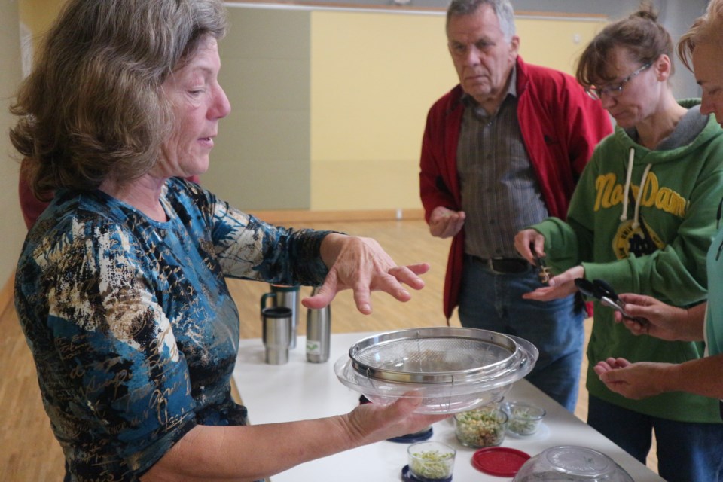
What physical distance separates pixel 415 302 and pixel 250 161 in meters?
4.09

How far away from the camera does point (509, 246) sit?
2.54 m

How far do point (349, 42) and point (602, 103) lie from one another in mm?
7558

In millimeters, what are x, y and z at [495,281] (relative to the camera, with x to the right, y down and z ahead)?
(468, 140, 2533)

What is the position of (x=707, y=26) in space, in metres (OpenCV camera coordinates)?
(0.65, -0.40, 1.36)

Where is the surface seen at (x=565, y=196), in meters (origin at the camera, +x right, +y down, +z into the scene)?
(0.71, -0.16, 2.53)

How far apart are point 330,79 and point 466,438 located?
800 cm

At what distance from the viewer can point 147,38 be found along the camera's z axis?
3.54ft

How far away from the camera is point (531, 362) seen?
1136 mm

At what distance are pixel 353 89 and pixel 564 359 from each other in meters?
7.25

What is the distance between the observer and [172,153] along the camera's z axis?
3.85 feet

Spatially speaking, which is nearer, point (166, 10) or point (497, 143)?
point (166, 10)

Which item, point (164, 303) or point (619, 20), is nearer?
point (164, 303)

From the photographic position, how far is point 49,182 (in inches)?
44.3

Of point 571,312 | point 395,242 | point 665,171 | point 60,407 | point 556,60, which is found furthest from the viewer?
point 556,60

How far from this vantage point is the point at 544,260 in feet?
7.14

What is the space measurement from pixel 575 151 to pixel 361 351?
5.13 feet

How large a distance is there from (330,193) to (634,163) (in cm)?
759

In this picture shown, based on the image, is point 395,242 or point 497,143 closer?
point 497,143

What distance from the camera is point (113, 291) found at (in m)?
0.99

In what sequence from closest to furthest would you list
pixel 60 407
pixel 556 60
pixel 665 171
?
pixel 60 407, pixel 665 171, pixel 556 60

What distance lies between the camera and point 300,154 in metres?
9.31

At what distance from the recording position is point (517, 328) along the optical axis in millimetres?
2506
